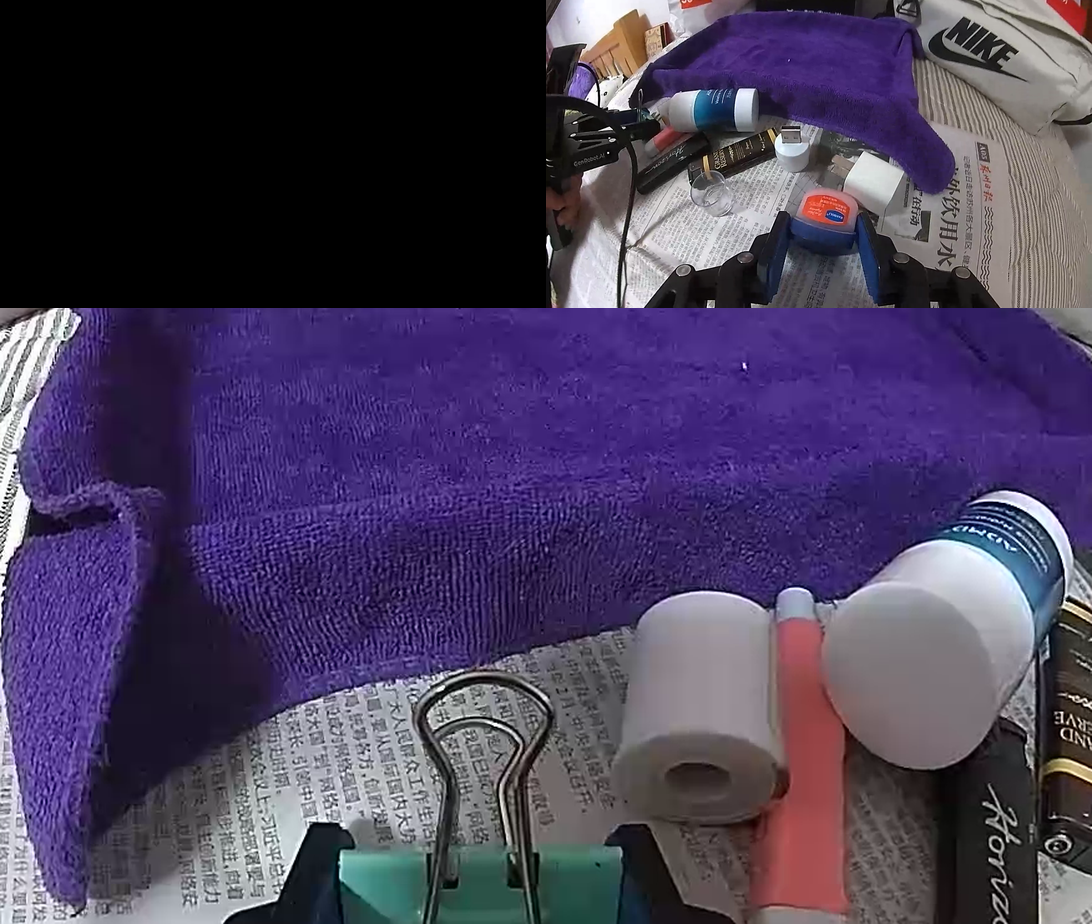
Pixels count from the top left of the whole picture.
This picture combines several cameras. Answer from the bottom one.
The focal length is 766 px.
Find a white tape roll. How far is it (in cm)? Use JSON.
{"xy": [698, 711], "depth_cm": 11.5}
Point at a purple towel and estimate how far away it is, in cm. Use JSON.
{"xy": [554, 412], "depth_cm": 20.0}
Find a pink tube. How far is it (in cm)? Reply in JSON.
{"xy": [803, 810], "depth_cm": 12.0}
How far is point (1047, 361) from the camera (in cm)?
21.3
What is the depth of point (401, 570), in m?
0.130
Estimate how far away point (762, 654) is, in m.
0.123
